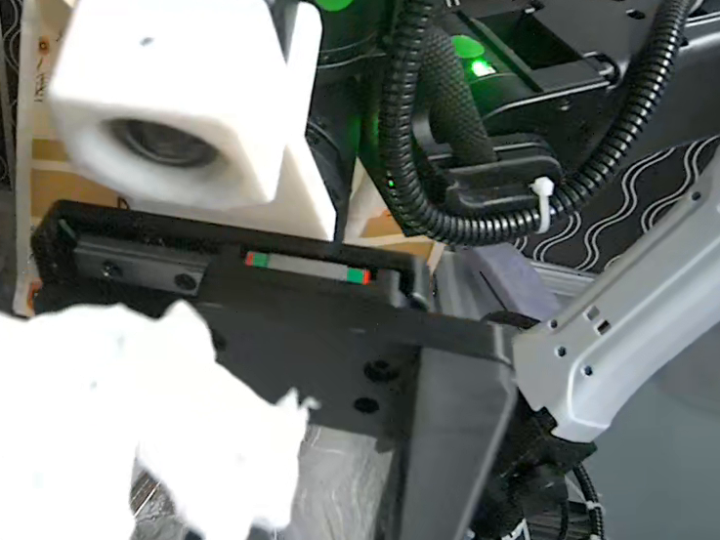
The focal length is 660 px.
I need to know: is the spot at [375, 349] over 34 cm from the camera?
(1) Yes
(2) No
2
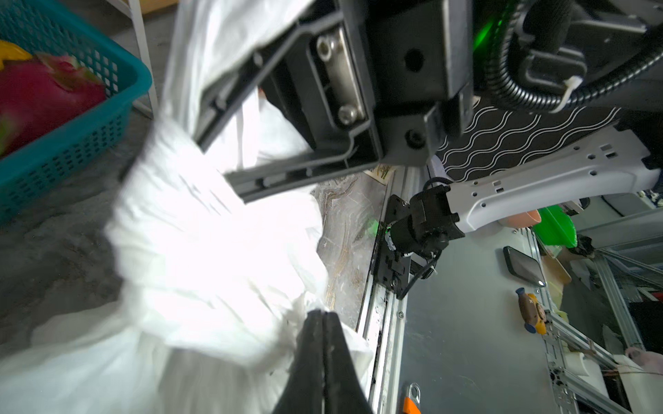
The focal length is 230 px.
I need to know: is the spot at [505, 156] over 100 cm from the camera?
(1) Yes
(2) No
2
